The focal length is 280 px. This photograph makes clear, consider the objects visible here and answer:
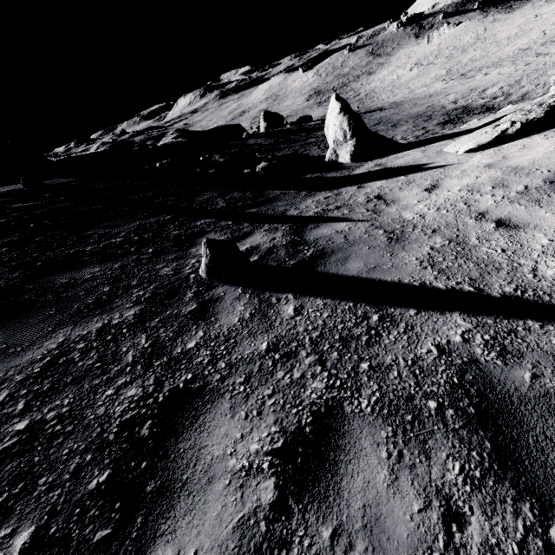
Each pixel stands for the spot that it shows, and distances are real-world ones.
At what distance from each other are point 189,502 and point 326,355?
53.7 inches

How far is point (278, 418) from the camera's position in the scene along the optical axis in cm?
193

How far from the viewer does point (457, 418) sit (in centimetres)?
176

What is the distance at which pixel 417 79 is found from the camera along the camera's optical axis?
2144 inches

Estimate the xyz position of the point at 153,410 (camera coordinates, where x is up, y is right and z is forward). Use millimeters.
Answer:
(-1016, -949, 2117)

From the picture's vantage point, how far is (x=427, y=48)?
228 ft

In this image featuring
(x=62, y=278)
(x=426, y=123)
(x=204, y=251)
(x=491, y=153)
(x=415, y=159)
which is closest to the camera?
(x=204, y=251)

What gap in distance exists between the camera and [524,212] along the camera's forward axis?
385 cm

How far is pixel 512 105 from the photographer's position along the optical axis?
1342 cm

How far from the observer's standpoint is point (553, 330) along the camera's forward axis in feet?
7.37

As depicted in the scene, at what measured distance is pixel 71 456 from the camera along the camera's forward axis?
1.84m

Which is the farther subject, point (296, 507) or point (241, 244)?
point (241, 244)

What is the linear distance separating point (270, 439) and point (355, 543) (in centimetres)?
68

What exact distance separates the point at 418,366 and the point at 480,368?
0.42 m

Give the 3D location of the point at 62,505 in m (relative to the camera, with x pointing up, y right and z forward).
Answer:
(-1.31, -1.24, 1.60)

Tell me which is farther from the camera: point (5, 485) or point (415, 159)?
point (415, 159)

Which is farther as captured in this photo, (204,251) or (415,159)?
(415,159)

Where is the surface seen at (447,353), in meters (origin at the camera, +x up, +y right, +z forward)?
(-0.61, 1.35, 2.21)

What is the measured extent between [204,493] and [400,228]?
4.33 metres

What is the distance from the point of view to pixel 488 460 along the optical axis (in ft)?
5.04

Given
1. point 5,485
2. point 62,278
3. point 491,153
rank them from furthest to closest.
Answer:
point 491,153 → point 62,278 → point 5,485

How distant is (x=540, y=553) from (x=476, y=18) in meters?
98.5

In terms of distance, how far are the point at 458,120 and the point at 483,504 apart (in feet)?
74.3
